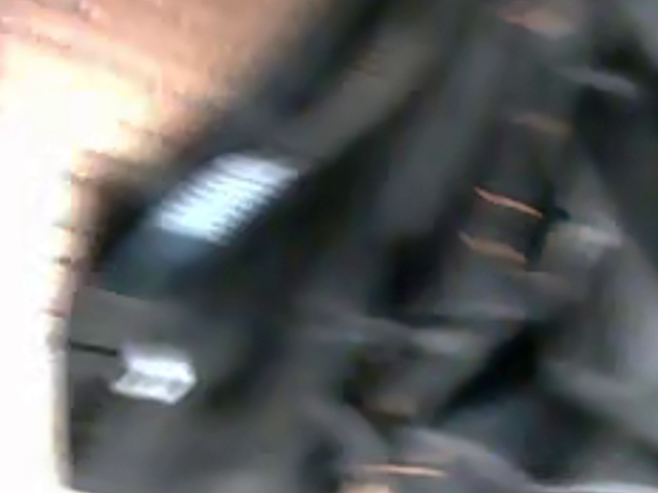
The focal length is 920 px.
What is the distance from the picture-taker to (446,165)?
17.4 centimetres

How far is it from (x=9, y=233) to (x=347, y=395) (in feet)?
0.254

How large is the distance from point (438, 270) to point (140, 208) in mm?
61

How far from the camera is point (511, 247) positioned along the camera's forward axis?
0.610ft

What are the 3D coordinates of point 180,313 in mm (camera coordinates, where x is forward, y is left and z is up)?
(175, 28, -12)

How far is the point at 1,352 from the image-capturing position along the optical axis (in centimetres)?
16.7

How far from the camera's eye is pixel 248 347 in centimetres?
18.3

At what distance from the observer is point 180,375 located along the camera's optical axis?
18.2 cm

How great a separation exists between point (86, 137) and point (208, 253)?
33 millimetres

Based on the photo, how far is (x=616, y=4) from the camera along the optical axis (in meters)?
0.166

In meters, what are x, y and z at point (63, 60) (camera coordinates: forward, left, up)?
(0.143, 0.043, 0.030)

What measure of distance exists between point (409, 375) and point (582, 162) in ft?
0.181

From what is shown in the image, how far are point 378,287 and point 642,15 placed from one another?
0.231 ft

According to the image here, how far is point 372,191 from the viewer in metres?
0.173

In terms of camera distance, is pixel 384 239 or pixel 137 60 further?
pixel 384 239

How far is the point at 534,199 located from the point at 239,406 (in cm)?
7.1

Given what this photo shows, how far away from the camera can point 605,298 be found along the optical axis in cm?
19.3

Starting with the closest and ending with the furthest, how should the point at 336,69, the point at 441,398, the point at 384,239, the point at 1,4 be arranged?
the point at 1,4
the point at 336,69
the point at 384,239
the point at 441,398

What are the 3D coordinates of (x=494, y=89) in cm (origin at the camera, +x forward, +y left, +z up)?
(16.8, -3.0, 2.9)

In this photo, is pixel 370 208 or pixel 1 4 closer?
pixel 1 4

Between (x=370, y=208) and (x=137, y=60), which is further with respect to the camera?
(x=370, y=208)

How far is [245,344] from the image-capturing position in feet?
0.598

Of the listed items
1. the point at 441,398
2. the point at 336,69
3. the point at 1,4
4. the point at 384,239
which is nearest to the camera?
the point at 1,4
